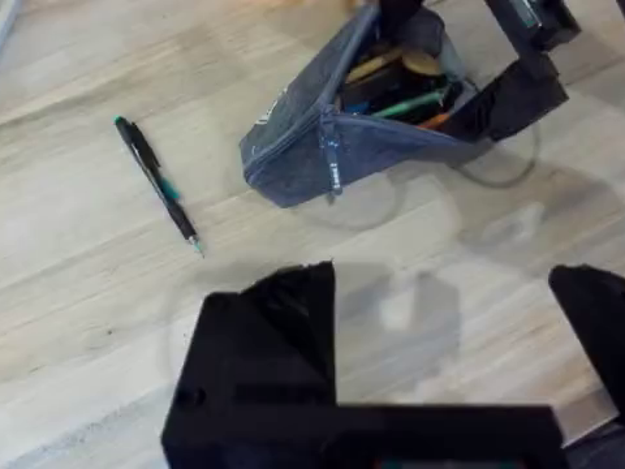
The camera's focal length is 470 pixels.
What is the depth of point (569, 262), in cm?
47.4
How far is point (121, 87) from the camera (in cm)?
44.2
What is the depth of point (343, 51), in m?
0.37
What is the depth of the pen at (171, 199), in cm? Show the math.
True span ≈ 13.7 cm
Opposite edges: (121, 118), (201, 247)
Apparent span = √((201 − 121)² + (247 − 118)²) = 152 px
Depth = focal length × true span ÷ apparent span = 470 × 13.7 ÷ 152 = 42.4 cm
